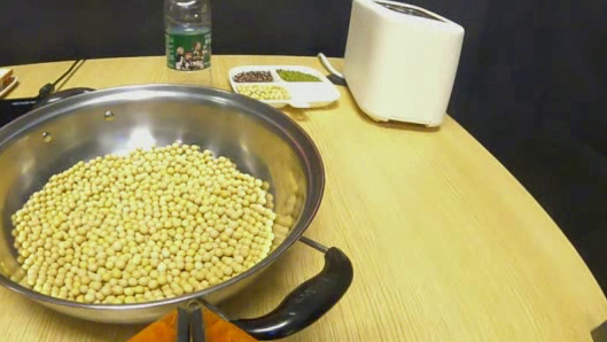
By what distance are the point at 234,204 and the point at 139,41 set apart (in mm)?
607

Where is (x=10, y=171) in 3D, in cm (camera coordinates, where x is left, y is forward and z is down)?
(23.9, 23.4, 0.3)

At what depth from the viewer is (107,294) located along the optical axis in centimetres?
19.0

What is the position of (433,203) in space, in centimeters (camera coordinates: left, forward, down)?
(-13.5, 35.9, 3.7)

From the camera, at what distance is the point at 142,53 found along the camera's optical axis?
2.319 ft

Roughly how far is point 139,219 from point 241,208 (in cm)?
7.9

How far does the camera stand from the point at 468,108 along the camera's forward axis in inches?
36.27

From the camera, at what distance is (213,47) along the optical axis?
747 mm

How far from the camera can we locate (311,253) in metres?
0.276

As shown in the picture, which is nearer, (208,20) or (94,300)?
(94,300)

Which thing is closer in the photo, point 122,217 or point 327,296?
point 327,296

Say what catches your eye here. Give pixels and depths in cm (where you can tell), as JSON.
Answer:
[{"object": "white appliance", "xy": [401, 60], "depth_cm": 43.5}, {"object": "clear plastic bottle", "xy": [187, 17]}]

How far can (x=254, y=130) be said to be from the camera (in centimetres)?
31.9

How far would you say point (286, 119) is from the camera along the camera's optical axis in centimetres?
29.8

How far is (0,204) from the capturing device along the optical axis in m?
0.212

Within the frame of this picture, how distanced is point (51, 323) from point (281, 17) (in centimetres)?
76.0

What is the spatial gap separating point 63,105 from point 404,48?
1.289 feet

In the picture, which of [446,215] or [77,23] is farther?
[77,23]
